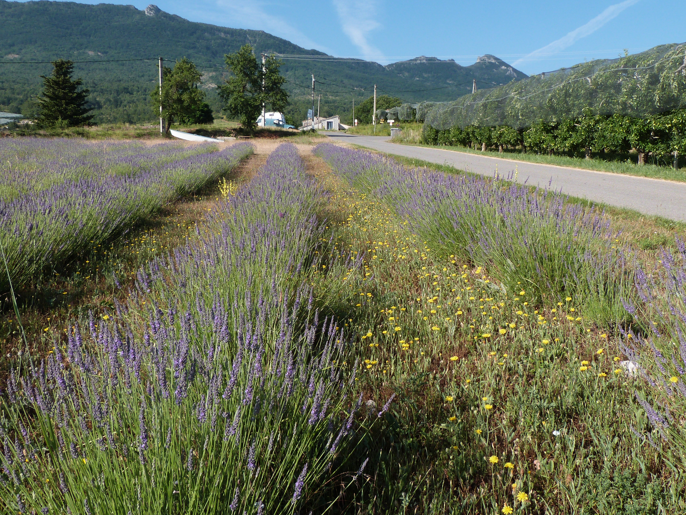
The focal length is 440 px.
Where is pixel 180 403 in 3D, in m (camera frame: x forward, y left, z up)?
(1.29, 0.46, -0.42)

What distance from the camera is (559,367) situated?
2.22 m

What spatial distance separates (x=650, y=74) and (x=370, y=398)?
14.0 m

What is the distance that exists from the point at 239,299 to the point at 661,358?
1836 mm

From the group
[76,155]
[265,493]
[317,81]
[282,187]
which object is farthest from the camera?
[317,81]

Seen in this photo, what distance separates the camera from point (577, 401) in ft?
6.44

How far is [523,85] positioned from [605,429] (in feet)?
65.1

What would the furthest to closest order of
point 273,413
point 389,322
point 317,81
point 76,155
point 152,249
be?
point 317,81
point 76,155
point 152,249
point 389,322
point 273,413

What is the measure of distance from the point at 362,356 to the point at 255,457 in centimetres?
132

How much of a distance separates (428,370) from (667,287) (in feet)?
3.93

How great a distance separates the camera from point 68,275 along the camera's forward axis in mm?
4050

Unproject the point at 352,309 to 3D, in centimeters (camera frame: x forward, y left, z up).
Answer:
(297, -7, -35)

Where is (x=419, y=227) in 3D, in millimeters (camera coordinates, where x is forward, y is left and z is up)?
(4536, -796, 305)

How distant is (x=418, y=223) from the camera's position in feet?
15.2

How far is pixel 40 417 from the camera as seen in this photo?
1.29 metres

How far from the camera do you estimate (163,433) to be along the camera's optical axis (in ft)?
4.12

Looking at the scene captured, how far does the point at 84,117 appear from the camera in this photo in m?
41.4

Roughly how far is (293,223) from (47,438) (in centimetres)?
312

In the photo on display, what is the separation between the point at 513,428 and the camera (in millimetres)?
1851

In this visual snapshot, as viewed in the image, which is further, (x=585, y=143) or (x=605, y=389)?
(x=585, y=143)

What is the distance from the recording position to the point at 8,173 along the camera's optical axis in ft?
27.7

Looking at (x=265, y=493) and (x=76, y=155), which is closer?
(x=265, y=493)
